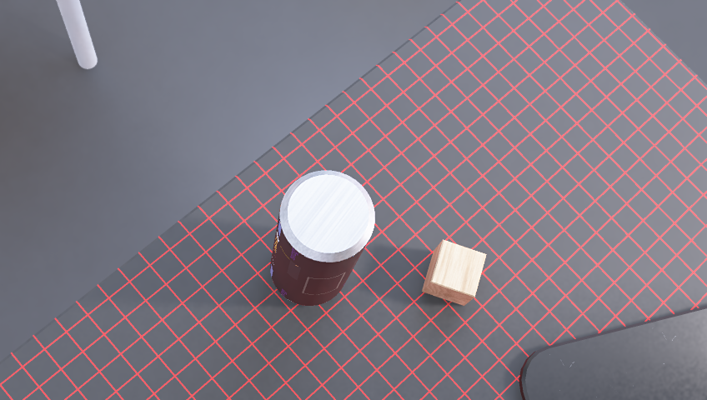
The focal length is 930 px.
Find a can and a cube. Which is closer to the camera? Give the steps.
Can: pixel (320, 236), depth ≈ 50.4 cm
Cube: pixel (453, 272), depth ≈ 61.5 cm
Compare the depths: 50.4 < 61.5
Closer: can
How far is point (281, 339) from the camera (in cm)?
61.8
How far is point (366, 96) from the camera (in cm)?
68.0
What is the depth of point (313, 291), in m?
0.577
